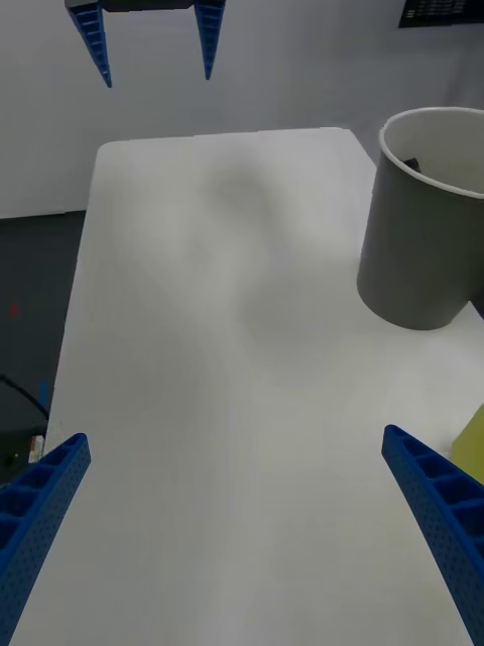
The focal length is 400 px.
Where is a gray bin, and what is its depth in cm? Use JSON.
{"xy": [420, 252], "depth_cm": 45.8}
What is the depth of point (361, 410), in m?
0.482
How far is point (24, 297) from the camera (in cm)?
170.3
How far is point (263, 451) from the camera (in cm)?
44.8
